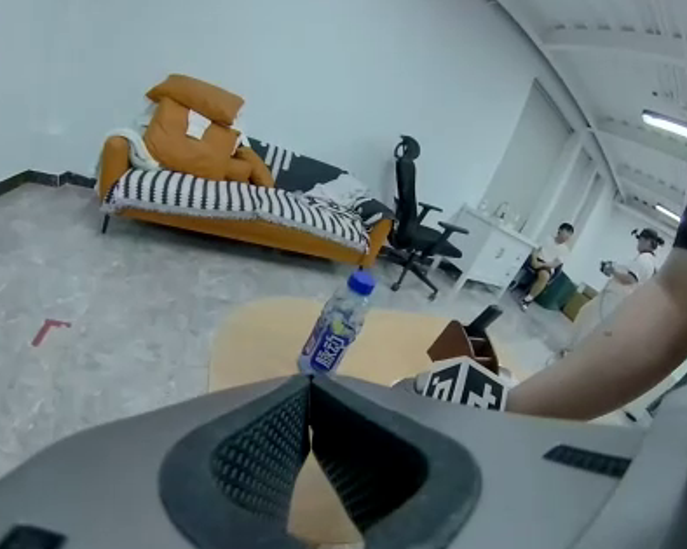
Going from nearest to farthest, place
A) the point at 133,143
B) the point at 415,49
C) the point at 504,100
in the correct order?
the point at 133,143 → the point at 415,49 → the point at 504,100

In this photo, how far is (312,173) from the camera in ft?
6.149

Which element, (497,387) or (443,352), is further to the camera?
(443,352)

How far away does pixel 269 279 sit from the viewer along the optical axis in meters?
1.469

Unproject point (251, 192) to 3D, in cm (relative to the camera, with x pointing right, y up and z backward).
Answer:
(-52.7, 47.6, -141.9)

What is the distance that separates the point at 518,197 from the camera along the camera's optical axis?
313.6 cm

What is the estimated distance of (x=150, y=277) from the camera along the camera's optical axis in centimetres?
103.4

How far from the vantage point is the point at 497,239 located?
99.43 inches

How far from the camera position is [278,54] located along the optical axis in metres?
1.389

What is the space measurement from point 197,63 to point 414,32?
5.417 ft

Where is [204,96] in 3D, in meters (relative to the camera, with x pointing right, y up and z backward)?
(-0.770, 1.015, -1.171)

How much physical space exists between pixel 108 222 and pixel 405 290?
2.166m

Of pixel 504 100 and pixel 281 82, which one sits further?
pixel 504 100

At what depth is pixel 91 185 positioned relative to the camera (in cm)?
133.1

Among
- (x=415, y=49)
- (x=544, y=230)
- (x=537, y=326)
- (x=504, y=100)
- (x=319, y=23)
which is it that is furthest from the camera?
(x=544, y=230)

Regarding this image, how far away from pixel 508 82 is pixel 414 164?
1.695 meters

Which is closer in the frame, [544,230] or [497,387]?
[497,387]

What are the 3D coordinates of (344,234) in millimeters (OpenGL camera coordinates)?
(7, 241, -1579)

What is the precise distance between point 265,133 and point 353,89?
29.14 inches

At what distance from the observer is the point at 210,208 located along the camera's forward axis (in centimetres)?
118.8

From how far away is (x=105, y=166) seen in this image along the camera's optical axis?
0.888 meters

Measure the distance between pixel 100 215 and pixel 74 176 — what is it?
56.9cm

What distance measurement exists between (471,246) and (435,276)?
490 mm
